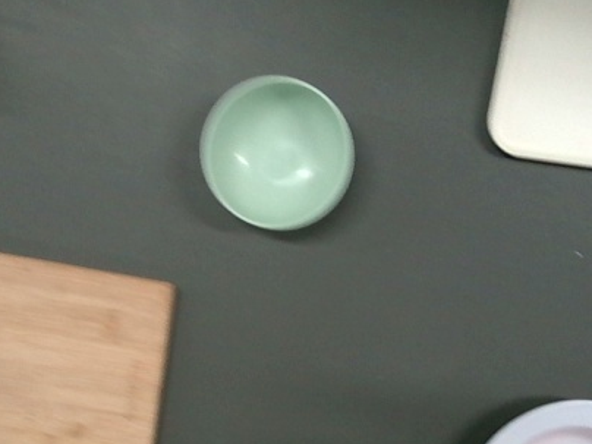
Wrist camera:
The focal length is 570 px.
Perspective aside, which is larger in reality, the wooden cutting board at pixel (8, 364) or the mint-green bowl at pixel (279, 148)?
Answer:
wooden cutting board
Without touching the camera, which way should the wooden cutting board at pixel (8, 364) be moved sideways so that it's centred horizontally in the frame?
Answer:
right
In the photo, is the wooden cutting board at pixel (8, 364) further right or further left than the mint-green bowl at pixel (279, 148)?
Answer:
left
